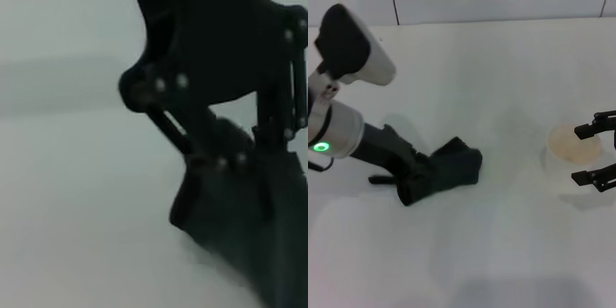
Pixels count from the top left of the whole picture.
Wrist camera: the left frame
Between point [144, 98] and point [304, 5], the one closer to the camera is point [144, 98].
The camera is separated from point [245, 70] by 0.327 m.
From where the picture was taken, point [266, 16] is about 0.326 m away.
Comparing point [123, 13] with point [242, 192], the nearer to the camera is point [242, 192].
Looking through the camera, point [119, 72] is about 0.536 m away.
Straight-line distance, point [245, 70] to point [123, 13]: 0.281 m.
